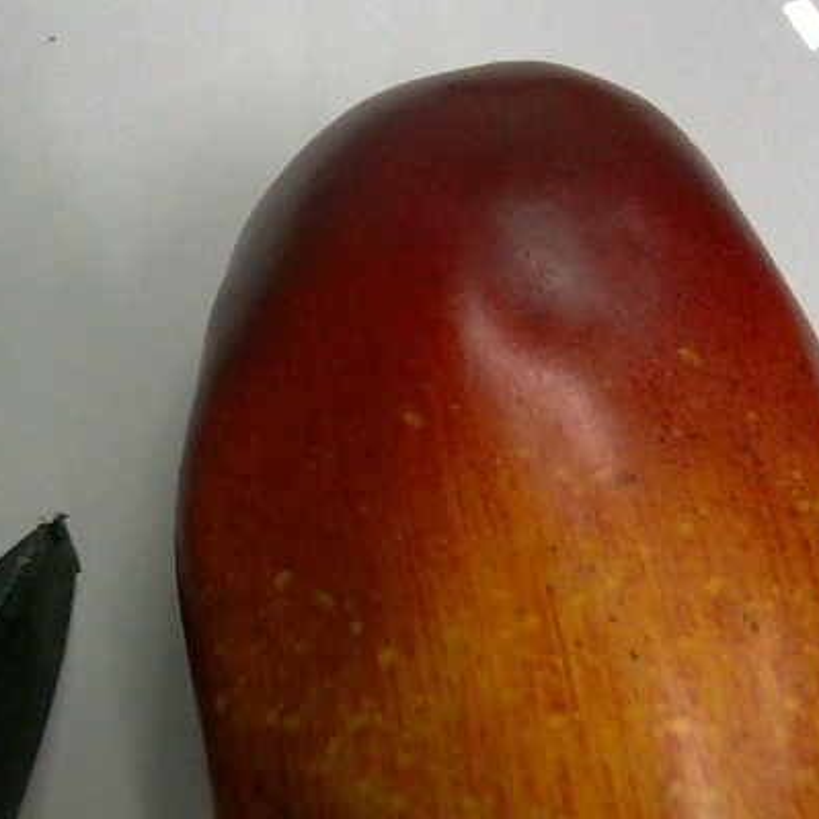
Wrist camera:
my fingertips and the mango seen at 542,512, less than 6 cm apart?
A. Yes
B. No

A

